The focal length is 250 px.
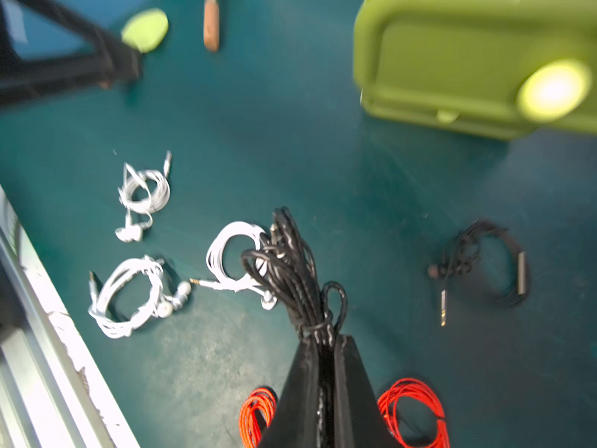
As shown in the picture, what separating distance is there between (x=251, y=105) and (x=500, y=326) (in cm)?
39.3

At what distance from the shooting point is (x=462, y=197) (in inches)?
11.11

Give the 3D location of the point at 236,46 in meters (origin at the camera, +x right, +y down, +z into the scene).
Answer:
(-0.102, -0.277, 0.416)

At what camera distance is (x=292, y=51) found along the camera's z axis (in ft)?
1.307

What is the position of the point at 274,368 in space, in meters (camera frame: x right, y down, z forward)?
(-0.022, 0.129, 0.251)

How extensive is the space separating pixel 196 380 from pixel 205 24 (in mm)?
476

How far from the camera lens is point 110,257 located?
0.314 meters

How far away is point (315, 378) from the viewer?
73 mm

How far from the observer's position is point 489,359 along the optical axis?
229 millimetres

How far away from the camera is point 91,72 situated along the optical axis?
0.424 ft

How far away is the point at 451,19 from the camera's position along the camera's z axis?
0.341 ft

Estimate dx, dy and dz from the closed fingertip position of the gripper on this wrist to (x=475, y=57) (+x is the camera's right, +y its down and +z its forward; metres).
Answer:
(0.081, -0.123, 0.018)

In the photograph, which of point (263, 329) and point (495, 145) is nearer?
point (263, 329)

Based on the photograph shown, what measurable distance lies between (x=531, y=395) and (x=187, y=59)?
59.5 cm

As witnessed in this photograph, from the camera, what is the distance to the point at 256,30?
426mm

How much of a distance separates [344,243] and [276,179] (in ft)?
0.379

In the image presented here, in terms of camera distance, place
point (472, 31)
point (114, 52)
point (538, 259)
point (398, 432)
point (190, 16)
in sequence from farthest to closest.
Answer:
point (190, 16) > point (538, 259) > point (398, 432) > point (114, 52) > point (472, 31)

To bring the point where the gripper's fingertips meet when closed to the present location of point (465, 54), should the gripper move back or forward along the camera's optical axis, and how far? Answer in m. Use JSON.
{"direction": "forward", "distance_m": 0.018}

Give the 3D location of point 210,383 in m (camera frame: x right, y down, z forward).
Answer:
(-0.083, 0.142, 0.254)

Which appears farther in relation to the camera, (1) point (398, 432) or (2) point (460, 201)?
(2) point (460, 201)

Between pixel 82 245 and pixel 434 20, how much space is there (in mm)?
404

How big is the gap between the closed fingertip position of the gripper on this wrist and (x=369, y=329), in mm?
175

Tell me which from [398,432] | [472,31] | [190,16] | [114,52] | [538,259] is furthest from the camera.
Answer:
[190,16]

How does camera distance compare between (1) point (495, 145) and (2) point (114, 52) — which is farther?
(1) point (495, 145)

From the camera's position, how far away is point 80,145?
0.382 meters

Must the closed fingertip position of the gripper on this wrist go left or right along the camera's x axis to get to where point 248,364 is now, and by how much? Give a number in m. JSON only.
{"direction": "left", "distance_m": 0.055}

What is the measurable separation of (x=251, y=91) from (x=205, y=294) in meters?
0.276
